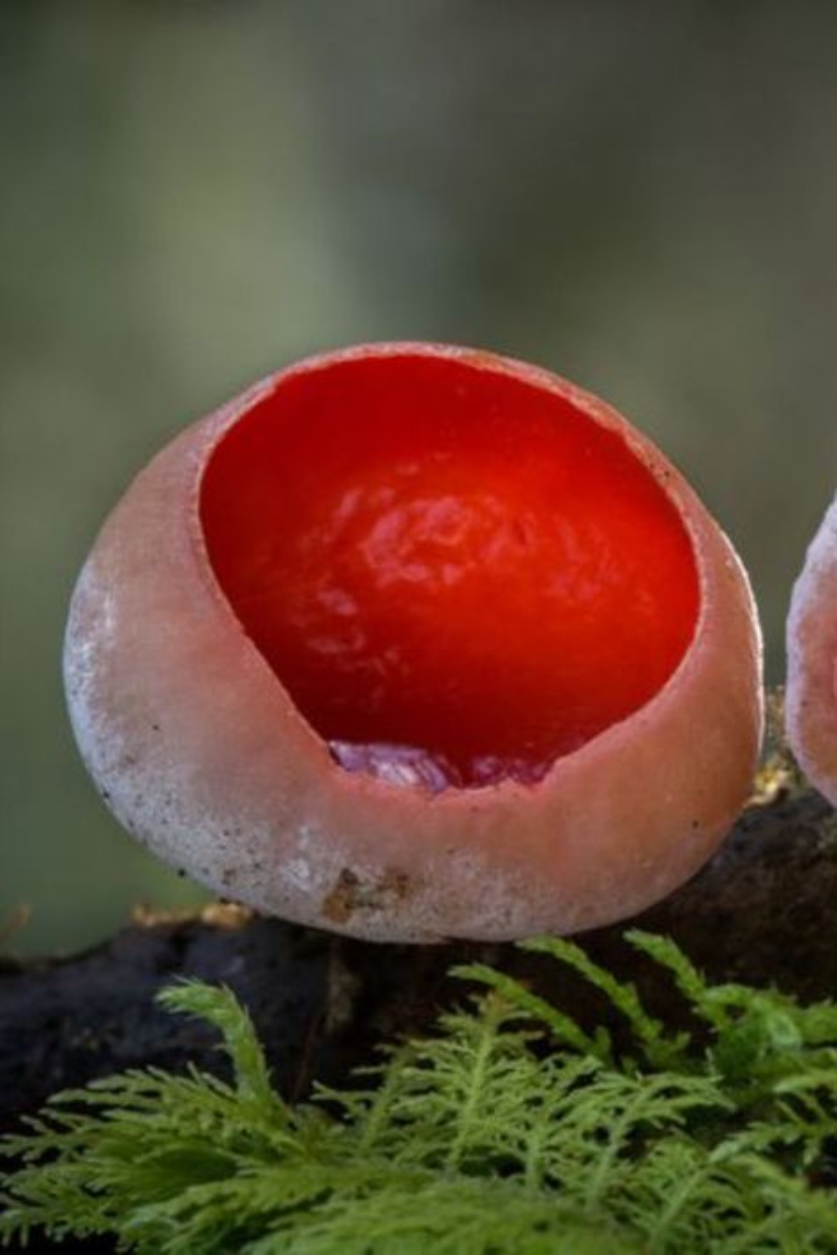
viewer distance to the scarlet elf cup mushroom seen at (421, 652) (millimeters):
141
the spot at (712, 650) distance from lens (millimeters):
121
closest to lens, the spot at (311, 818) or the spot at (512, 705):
spot at (311, 818)
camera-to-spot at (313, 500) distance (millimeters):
140
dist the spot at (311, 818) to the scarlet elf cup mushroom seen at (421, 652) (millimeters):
26
